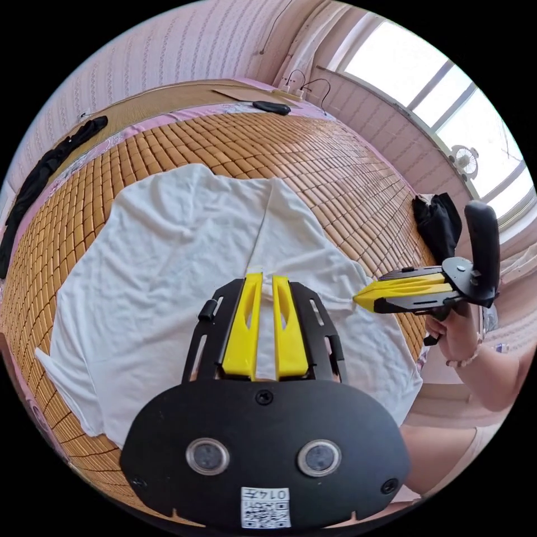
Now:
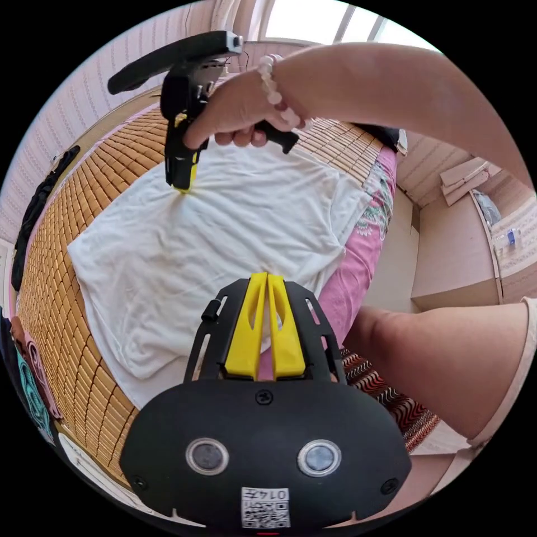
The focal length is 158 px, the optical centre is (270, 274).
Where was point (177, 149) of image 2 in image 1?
moved
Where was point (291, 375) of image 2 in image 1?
on the gripper
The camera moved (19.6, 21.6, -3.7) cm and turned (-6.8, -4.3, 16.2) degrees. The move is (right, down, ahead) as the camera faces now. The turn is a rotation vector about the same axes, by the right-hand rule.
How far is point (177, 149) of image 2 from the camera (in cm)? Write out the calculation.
Match in image 1: it moved, so can't triangulate
Depth ≈ 10.8 cm
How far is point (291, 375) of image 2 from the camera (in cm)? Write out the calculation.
Match in image 1: it moves with the camera, so can't triangulate
Depth ≈ 6.0 cm
